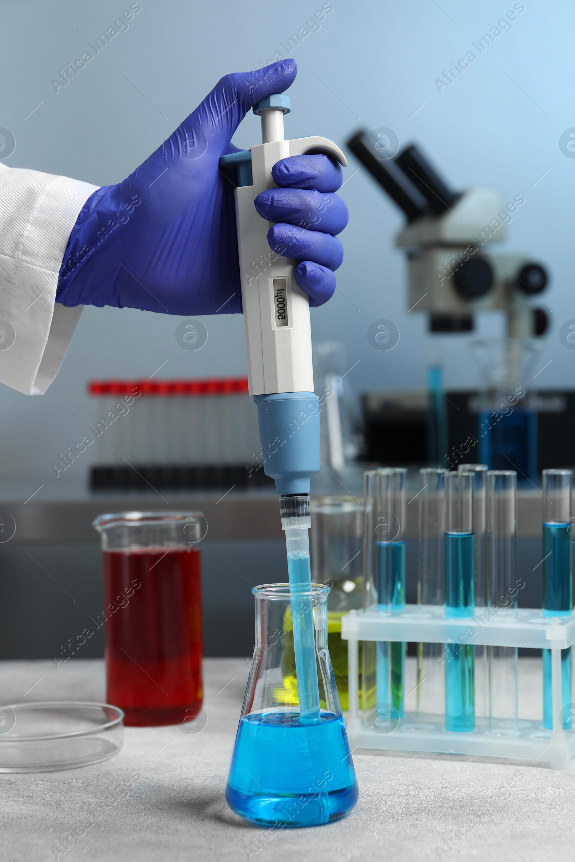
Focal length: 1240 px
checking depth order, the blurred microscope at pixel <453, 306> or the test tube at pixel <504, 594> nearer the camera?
The test tube.
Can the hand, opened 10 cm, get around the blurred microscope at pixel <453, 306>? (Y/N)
N.
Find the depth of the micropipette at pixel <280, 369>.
56.5 cm.
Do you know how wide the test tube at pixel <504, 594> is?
1.3 cm.
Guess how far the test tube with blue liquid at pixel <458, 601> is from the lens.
61.8 cm.
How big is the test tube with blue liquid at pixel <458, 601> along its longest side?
12.7 cm.
